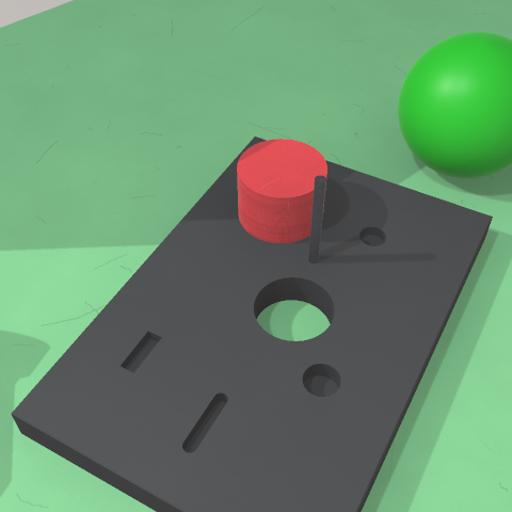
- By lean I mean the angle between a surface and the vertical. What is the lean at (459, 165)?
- ~19 degrees
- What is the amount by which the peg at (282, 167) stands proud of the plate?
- ~0.026 m
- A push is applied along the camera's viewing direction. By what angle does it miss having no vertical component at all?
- ~48 degrees
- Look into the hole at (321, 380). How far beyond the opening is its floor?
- ~0.008 m
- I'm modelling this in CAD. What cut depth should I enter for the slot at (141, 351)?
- ~0.004 m
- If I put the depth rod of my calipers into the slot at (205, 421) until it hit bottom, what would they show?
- ~0.005 m
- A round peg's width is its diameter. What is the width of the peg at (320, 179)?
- ~0.004 m
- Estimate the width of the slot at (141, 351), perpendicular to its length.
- ~0.006 m
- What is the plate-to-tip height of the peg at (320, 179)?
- ~0.044 m
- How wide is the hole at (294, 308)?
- ~0.031 m
